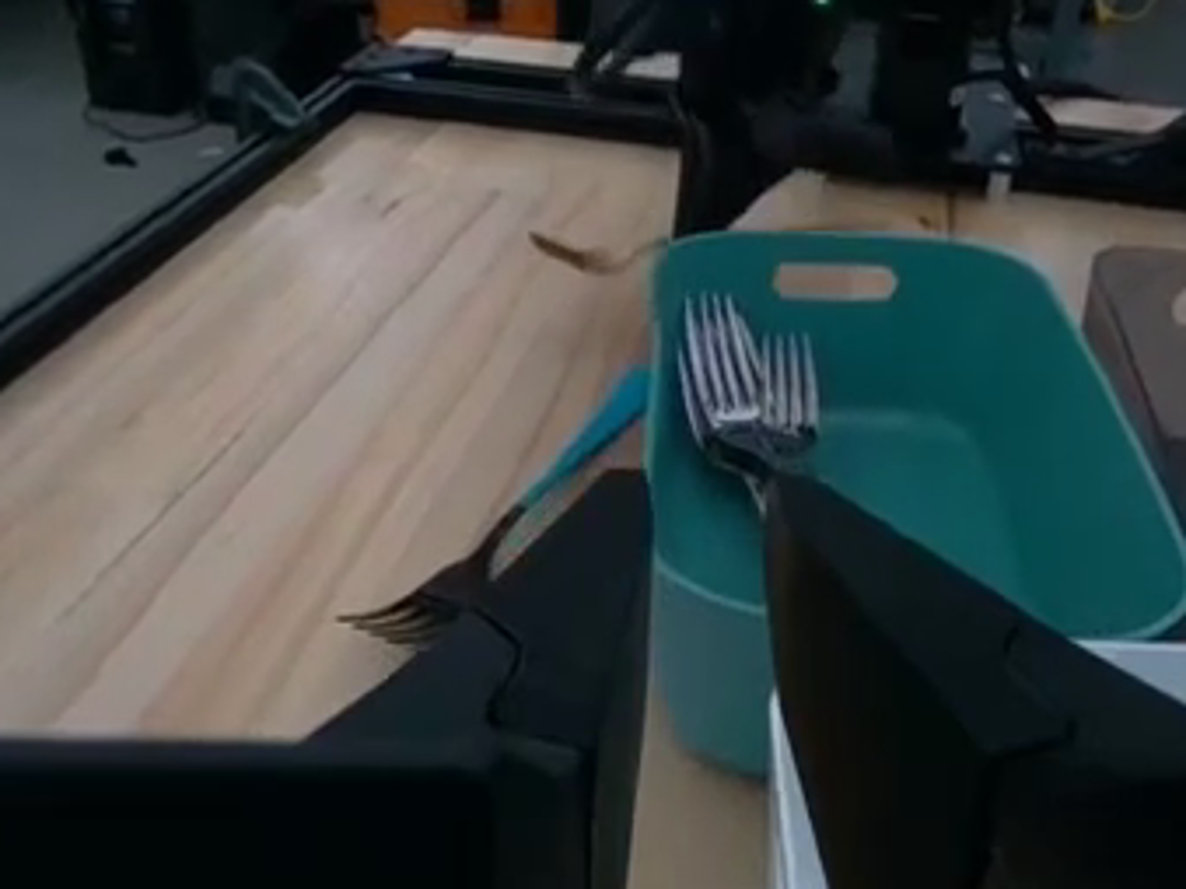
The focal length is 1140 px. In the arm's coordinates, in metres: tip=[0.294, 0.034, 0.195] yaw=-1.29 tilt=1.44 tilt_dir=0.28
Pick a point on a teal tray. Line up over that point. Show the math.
Teal tray: at (981, 449)
Spot straight below the gripper: below the image
Gap right in the image ≈ 0.139 m
Gap up in the image ≈ 0.292 m
Image right, in the arm's axes = (cos(yaw), sin(yaw)) = (cos(-1.29), sin(-1.29)) = (0.277, -0.961)
Image up, in the arm's axes = (-sin(yaw), cos(yaw)) = (0.961, 0.277)
Move = gap right × image right + gap up × image up = 0.139 × (0.277, -0.961) + 0.292 × (0.961, 0.277) = (0.319, -0.053) m
Goal = tip + move = (0.294, 0.034) + (0.319, -0.053) = (0.613, -0.019) m
Length of the move = √(0.319² + (-0.053)²) = 0.323 m
Lined up to begin with (within 0.02 m)? 0.323 ≥ 0.02, so no
